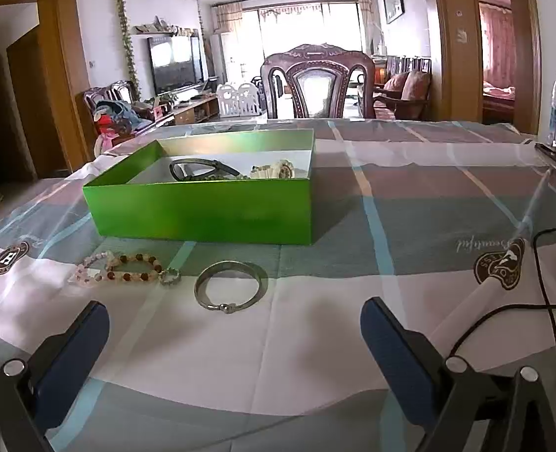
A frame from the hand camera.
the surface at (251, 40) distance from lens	523.0 centimeters
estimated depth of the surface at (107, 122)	273.5 centimeters
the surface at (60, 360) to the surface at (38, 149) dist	444.1 centimeters
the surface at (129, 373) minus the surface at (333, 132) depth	-50.0 centimeters
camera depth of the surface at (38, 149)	304.7 centimeters
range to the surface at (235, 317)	23.8 centimeters
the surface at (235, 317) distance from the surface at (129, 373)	9.6 centimeters
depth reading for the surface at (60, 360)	6.4 centimeters
